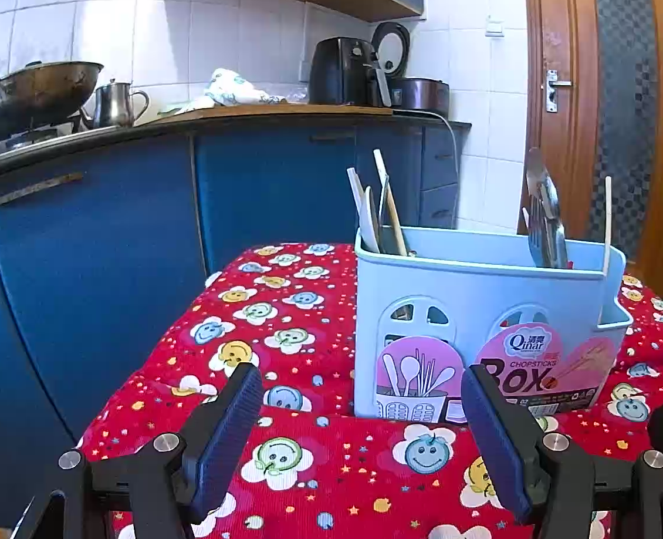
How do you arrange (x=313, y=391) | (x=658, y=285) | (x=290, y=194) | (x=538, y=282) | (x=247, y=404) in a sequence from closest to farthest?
(x=247, y=404) < (x=538, y=282) < (x=313, y=391) < (x=290, y=194) < (x=658, y=285)

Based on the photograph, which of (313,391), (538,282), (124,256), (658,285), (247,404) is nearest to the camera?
(247,404)

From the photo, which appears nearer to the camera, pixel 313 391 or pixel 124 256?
pixel 313 391

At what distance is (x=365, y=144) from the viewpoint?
944 millimetres

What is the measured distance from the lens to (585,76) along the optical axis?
0.991 m

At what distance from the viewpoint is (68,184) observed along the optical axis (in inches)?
16.77

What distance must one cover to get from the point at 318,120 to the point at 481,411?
799mm

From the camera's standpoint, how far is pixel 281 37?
3.896 ft

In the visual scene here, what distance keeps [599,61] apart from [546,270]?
1.429 meters

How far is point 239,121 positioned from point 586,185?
1.284 meters

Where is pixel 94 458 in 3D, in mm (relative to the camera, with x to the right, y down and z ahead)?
(-154, 117, 170)

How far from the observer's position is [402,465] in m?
0.180

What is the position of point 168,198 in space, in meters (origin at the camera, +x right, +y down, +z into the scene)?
(-0.281, -0.122, 0.571)

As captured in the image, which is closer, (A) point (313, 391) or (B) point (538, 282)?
(B) point (538, 282)

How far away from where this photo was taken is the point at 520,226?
4.566 ft

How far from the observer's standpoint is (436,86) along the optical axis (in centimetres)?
126.8

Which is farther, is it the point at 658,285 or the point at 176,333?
the point at 658,285

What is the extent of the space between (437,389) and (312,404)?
0.097m

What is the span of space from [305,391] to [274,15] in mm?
1383

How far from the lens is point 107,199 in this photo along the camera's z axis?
1.590ft

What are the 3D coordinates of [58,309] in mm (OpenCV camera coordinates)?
(-434, 60, 452)

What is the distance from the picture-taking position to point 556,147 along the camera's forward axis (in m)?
1.178

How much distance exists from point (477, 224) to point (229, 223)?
1219 millimetres
